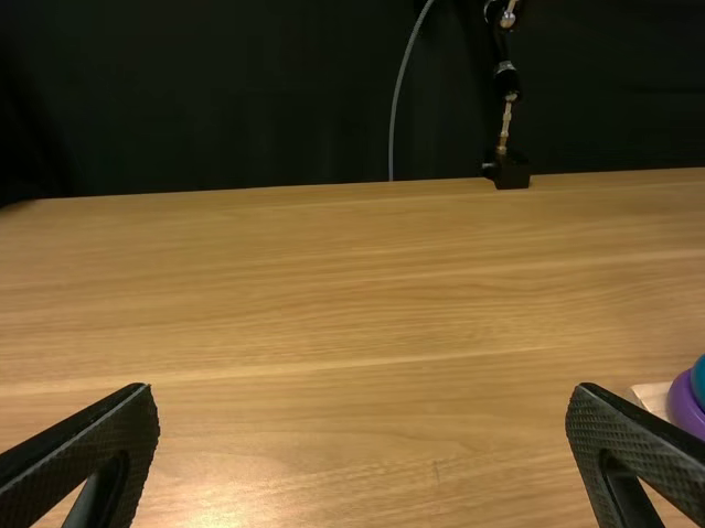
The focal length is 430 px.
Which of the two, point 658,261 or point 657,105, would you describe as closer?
point 658,261

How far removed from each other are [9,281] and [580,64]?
78.1cm

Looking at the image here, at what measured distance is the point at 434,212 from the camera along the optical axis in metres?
0.529

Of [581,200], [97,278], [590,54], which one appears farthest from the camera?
[590,54]

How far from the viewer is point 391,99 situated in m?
0.641

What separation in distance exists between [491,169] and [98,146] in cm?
57.9

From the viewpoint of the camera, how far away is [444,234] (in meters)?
0.478

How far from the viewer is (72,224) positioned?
0.513 metres

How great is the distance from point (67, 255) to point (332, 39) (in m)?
0.432

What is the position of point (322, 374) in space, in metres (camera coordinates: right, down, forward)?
(-0.021, 0.078, 0.306)

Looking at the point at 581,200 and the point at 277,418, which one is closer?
the point at 277,418

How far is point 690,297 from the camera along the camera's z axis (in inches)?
14.66

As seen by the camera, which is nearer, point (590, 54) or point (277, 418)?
point (277, 418)

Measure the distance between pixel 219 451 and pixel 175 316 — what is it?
145 mm

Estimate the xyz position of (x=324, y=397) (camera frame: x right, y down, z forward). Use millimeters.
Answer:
(-18, 89, 288)

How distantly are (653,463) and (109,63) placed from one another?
0.717 meters

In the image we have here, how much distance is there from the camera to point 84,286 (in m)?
0.404

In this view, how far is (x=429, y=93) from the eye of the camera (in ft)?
2.097

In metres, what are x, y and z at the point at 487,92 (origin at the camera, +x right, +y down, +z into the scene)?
(0.202, -0.259, 0.644)

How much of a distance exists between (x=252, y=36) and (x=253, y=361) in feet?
1.546

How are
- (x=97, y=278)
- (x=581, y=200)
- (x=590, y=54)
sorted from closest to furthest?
(x=97, y=278) → (x=581, y=200) → (x=590, y=54)

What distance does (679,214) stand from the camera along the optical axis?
20.10 inches

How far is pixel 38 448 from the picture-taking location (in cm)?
6.1
